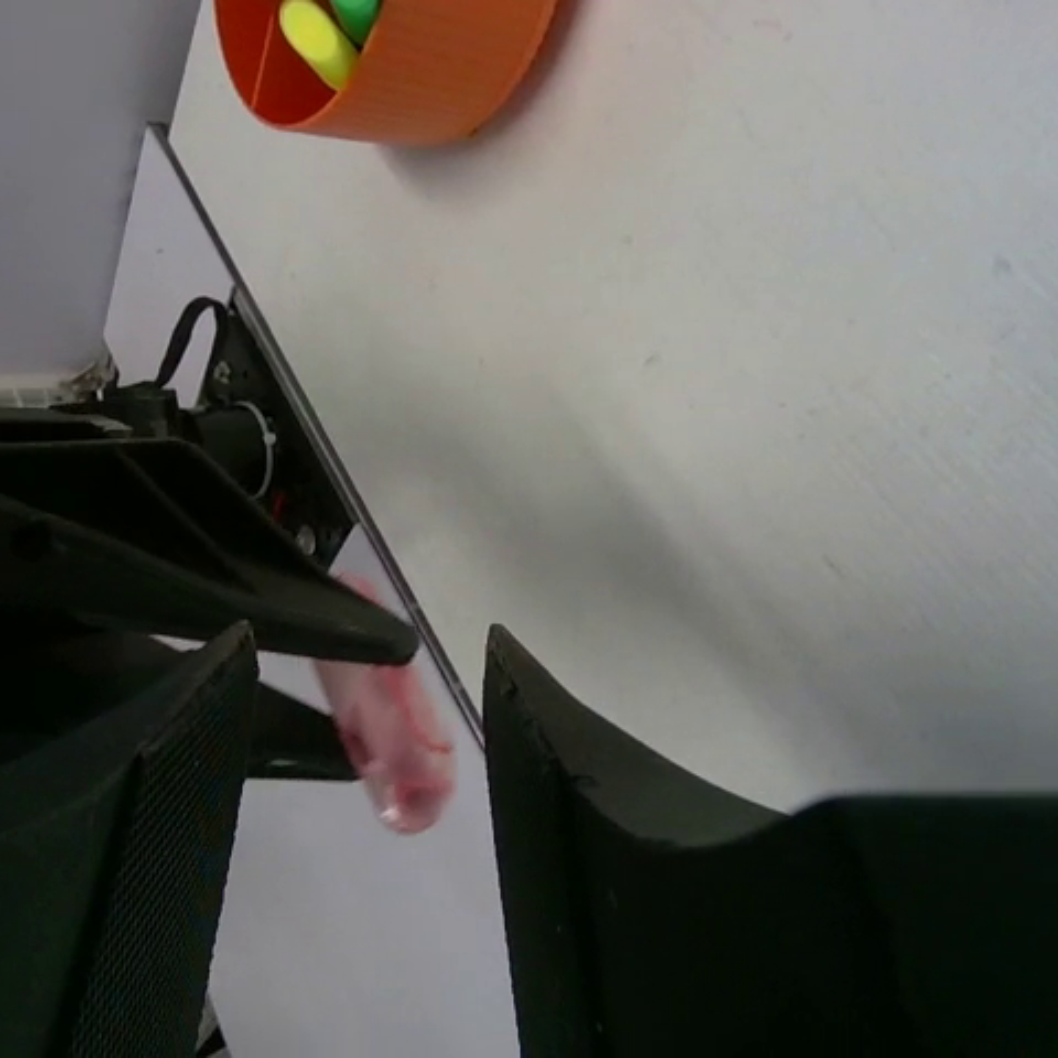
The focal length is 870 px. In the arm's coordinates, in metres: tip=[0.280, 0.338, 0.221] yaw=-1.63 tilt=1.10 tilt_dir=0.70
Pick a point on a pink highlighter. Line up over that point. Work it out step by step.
Pink highlighter: at (393, 732)
Going straight down, the gripper lands at: (912, 528)
Offset right in the image ≈ -0.013 m
Offset up in the image ≈ -0.027 m
Image right, in the arm's axes = (cos(yaw), sin(yaw)) = (cos(-1.63), sin(-1.63)) = (-0.059, -0.998)
Image up, in the arm's axes = (-sin(yaw), cos(yaw)) = (0.998, -0.059)
Move = offset right × image right + offset up × image up = -0.013 × (-0.059, -0.998) + (-0.027) × (0.998, -0.059) = (-0.026, 0.015) m
Goal = tip + move = (0.280, 0.338) + (-0.026, 0.015) = (0.254, 0.353) m
Length of the move = √((-0.026)² + 0.015²) = 0.030 m
Already lined up (within 0.02 m)? 0.030 ≥ 0.02, so no
